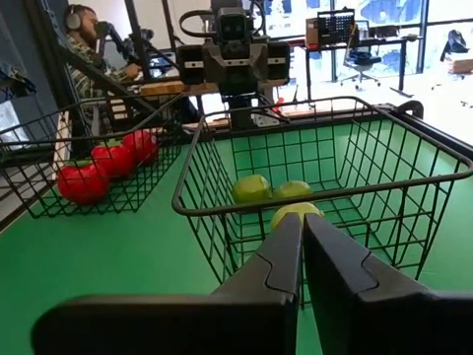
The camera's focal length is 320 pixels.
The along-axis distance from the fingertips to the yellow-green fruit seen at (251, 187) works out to 29.6 cm.
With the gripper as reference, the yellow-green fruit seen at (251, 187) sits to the left.
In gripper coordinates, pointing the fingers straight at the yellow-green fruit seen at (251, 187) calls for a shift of 4.9 cm left and 10.4 cm down.
